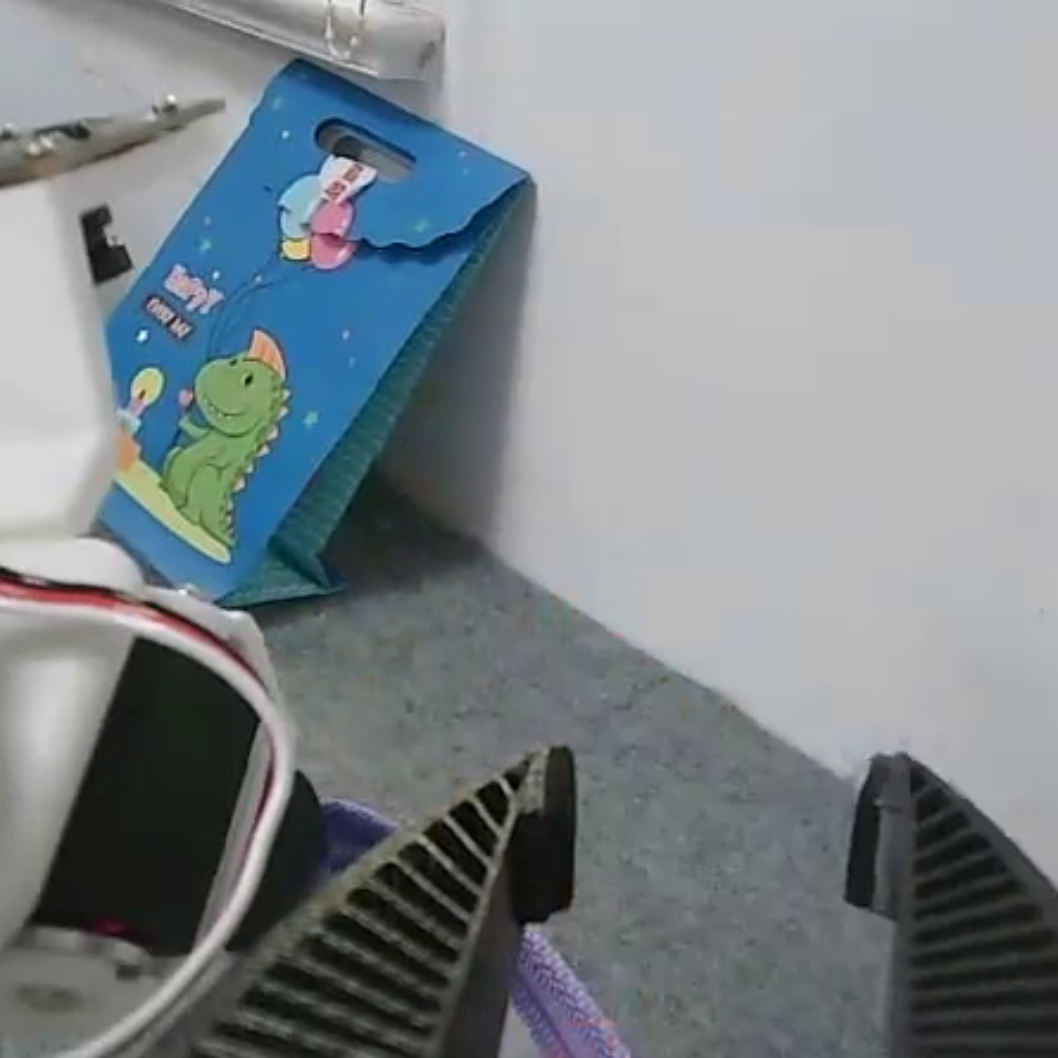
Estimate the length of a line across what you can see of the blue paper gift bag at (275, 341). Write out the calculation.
True size ≈ 28.9 cm
Edges: (164, 576), (388, 105)
Size in pixels = √((388 − 164)² + (576 − 105)²) = 522 px
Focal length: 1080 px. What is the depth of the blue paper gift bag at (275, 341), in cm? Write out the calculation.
Depth = focal length × true size / size in pixels = 1080 × 28.9 / 522 = 59.8 cm
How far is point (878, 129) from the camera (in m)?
0.434
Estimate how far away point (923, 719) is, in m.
0.510
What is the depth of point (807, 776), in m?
0.515
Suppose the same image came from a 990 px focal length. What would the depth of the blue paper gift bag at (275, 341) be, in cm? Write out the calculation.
Depth = focal length × true size / size in pixels = 990 × 28.9 / 522 = 54.8 cm
